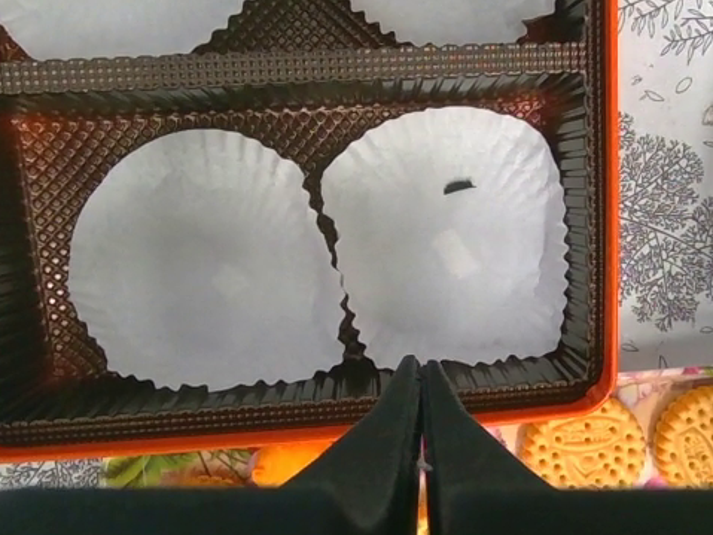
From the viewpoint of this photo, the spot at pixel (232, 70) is 19.6 centimeters away.
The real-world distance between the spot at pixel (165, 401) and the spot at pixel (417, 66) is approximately 13.6 centimeters.
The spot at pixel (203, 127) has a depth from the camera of 22.6 centimeters.
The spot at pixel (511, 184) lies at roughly 21.6 centimeters from the camera.
